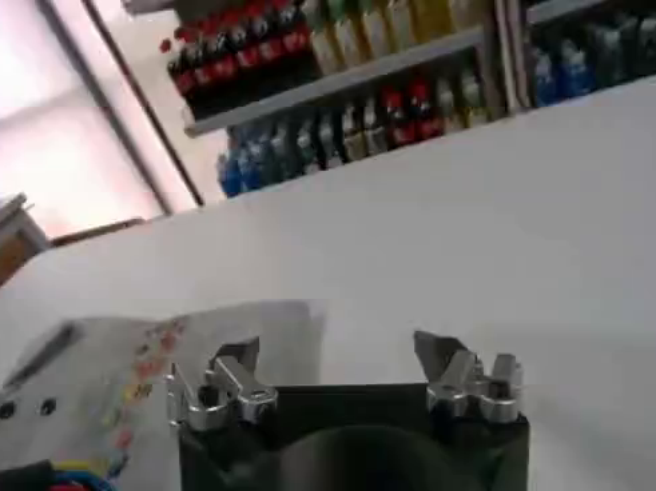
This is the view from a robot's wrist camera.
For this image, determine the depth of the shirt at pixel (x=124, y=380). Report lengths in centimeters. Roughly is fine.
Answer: 36 centimeters
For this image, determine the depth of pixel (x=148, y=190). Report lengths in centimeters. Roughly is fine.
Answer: 223 centimeters
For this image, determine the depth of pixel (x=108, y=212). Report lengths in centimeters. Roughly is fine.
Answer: 244 centimeters
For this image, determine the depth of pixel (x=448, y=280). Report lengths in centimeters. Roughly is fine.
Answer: 33 centimeters
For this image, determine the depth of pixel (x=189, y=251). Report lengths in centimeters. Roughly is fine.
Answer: 52 centimeters
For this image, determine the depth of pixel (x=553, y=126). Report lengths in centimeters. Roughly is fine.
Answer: 45 centimeters
